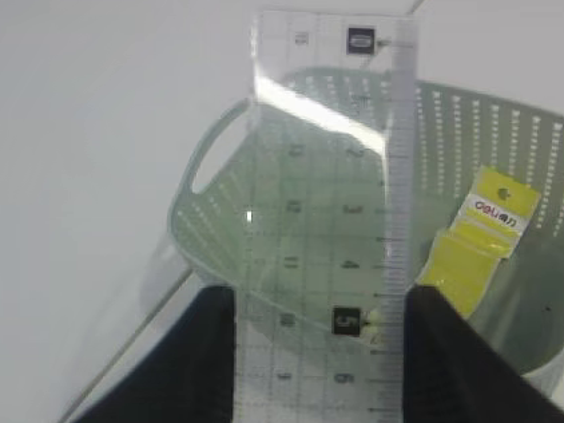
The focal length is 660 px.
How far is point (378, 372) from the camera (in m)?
0.119
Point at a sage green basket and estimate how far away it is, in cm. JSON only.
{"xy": [545, 170], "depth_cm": 36.0}
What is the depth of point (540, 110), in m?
0.336
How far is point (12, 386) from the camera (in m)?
0.405
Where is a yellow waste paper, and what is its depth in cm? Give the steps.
Pixel: (481, 244)
Edges: (452, 223), (506, 257)
Size in pixels = √((506 − 452)² + (257 − 223)²) = 64 px
Actual size ≈ 3.7 cm
Distance from the camera = focal length × actual size / size in pixels = 660 × 3.7 / 64 = 38.2 cm
